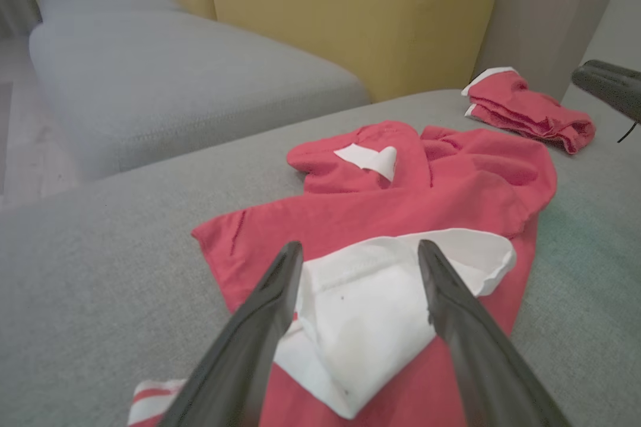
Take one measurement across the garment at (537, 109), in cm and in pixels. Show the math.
True size ~ 18.5 cm
Opposite edges: (468, 84), (594, 130)
Apparent size = sqrt((594 - 468)**2 + (130 - 84)**2) = 134 px
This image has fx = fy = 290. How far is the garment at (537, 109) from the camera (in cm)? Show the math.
Distance from the camera = focal length * true size / apparent size = 290 * 18.5 / 134 = 40.0 cm
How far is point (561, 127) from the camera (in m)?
0.364
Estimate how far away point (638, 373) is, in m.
0.166
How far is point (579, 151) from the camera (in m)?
0.374
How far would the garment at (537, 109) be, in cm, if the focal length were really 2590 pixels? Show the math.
Distance from the camera = focal length * true size / apparent size = 2590 * 18.5 / 134 = 357.6 cm
